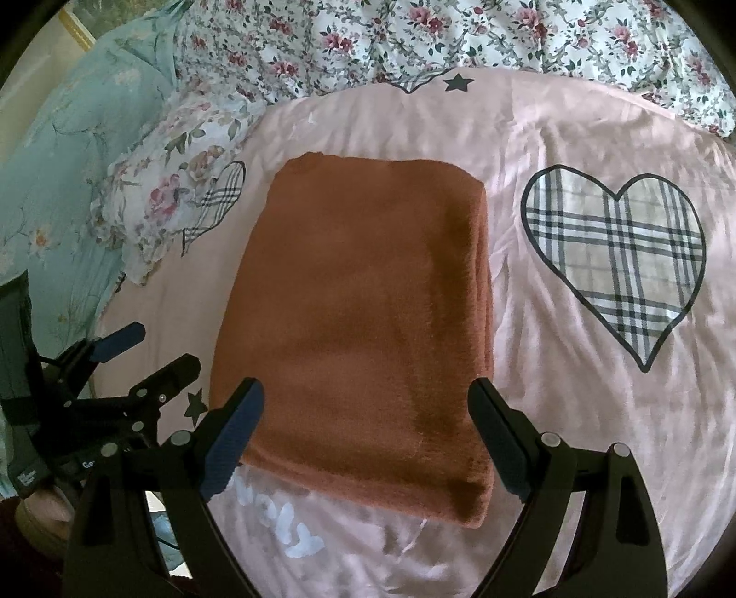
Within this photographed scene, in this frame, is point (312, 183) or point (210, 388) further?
point (312, 183)

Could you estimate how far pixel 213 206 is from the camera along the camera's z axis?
42.8cm

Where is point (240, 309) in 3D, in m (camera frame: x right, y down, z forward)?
(-0.112, 0.006, 0.239)

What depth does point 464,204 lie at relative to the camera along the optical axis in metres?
0.197

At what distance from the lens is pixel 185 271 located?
1.272 feet

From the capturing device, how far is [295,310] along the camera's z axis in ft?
0.718

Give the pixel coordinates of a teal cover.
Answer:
[60,175]

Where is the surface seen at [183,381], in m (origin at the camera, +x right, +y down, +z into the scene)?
(-0.113, 0.048, 0.145)

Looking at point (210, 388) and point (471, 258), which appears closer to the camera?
point (471, 258)

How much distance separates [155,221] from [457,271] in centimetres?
56.6

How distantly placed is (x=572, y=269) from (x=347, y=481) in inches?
9.20

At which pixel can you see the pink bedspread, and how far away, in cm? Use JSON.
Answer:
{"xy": [575, 414], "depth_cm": 13.9}

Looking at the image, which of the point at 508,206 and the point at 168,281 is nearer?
the point at 508,206

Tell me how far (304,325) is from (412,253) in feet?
0.316

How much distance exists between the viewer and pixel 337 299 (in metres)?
0.210

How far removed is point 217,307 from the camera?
31.7 cm

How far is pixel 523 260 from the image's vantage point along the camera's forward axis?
0.688 feet

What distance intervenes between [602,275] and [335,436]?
0.791 ft

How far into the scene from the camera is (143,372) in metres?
0.328
